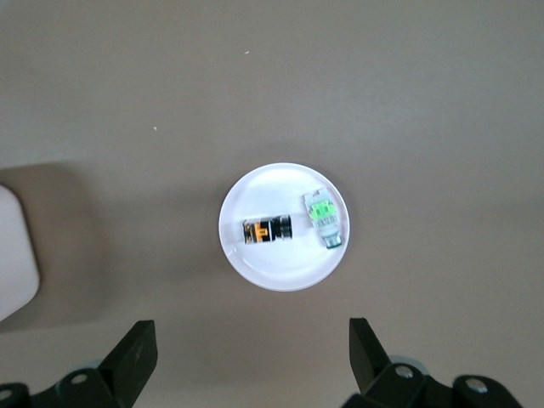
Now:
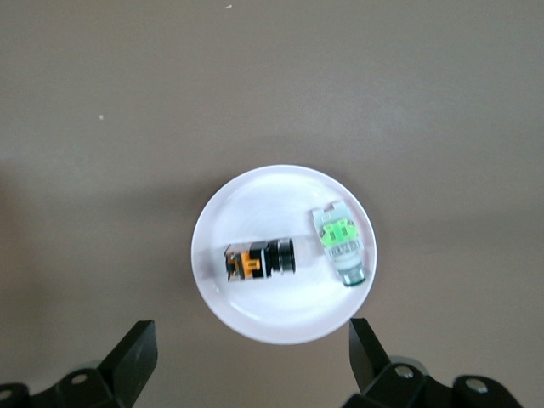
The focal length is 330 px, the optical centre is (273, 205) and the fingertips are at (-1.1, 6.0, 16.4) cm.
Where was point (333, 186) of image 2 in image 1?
[319, 178]
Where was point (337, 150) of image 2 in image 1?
[322, 153]
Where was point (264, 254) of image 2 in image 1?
[270, 225]
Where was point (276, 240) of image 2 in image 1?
[279, 216]
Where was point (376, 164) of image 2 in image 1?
[349, 163]
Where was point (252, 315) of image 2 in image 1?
[262, 270]
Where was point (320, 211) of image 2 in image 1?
[309, 195]
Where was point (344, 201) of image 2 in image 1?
[327, 189]
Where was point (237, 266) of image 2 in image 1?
[251, 233]
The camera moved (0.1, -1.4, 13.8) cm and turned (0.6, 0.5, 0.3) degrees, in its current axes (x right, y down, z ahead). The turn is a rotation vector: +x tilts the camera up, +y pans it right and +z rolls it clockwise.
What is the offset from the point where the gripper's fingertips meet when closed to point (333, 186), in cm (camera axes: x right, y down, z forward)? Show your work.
In image 1: (319, 178)
Lens distortion: small
Without the rotation = (319, 178) rotated by (-0.6, -0.5, -0.3) degrees = (316, 181)
Parallax in x = 316 - 333 = -17 px
Pixels from centre = 316 - 273 = 43 px
Depth = (focal length × move right - pixels from centre × move ahead) / parallax = (330 × 0.1 - 43 × 13.8) / (-17) = (33 - 593.4) / (-17) = -560.4 / (-17) = 33.0 cm
Right of the camera = (x - centre x) × depth / focal length = (333 - 273) × 33.0 / 330 = 6.0 cm
Down from the camera = (y - centre y) × depth / focal length = (186 - 205) × 33.0 / 330 = -1.9 cm
Offset = (right, down, depth) - fingertips = (6.0, -1.9, 33.0) - (-1.1, 6.0, 16.4) = (7.1, -7.9, 16.6) cm
Between the fingers? no
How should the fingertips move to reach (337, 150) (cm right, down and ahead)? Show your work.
In image 1: (322, 153)
Lens distortion: small
Without the rotation = (322, 153) rotated by (-0.6, -0.5, -0.3) degrees = (319, 156)
Parallax in x = 319 - 337 = -18 px
Pixels from centre = 319 - 273 = 46 px
Depth = (focal length × move right - pixels from centre × move ahead) / parallax = (330 × 0.1 - 46 × 13.8) / (-18) = (33 - 634.8) / (-18) = -601.8 / (-18) = 33.4 cm
Right of the camera = (x - centre x) × depth / focal length = (337 - 273) × 33.4 / 330 = 6.5 cm
Down from the camera = (y - centre y) × depth / focal length = (150 - 205) × 33.4 / 330 = -5.6 cm
Offset = (right, down, depth) - fingertips = (6.5, -5.6, 33.4) - (-1.1, 6.0, 16.4) = (7.6, -11.6, 17.0) cm
Between the fingers? no
